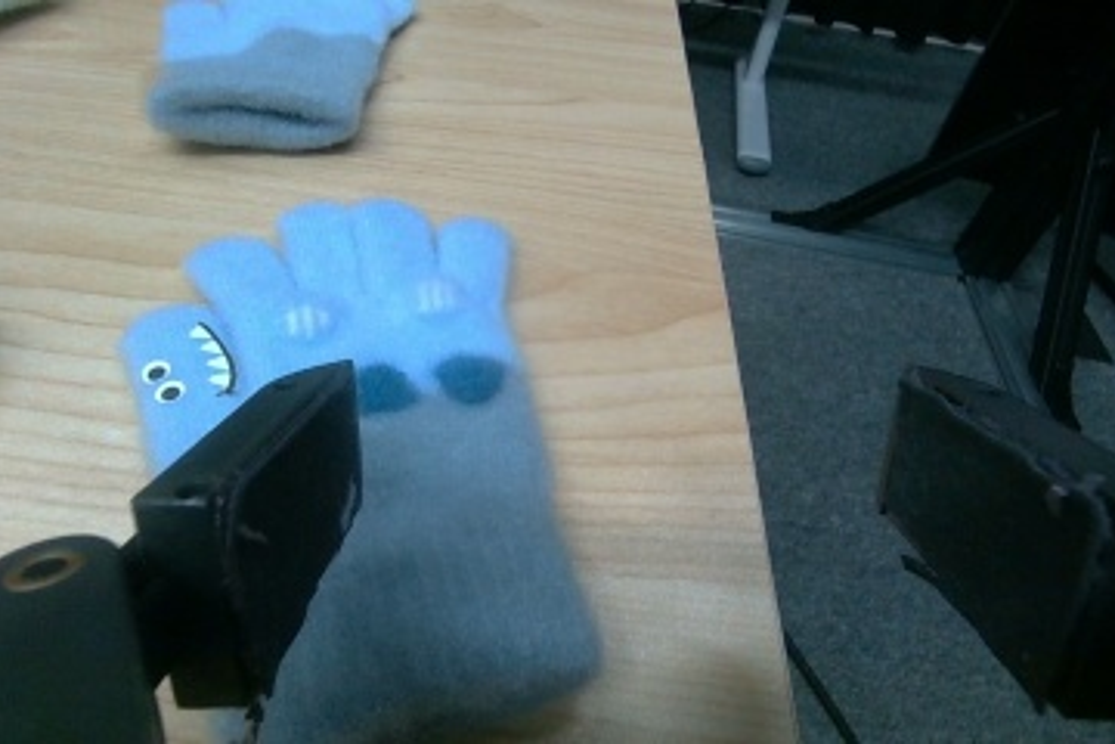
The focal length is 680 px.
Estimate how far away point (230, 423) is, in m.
0.074
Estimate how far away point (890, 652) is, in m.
0.749
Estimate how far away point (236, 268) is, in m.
0.156
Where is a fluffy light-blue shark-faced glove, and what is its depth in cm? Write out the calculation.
Location: (267, 69)
Edges: (159, 75), (376, 75)
Size in the image = 376 − 159 = 217 px
Actual size ≈ 6.3 cm
Distance = focal length × actual size / size in the image = 680 × 6.3 / 217 = 19.7 cm
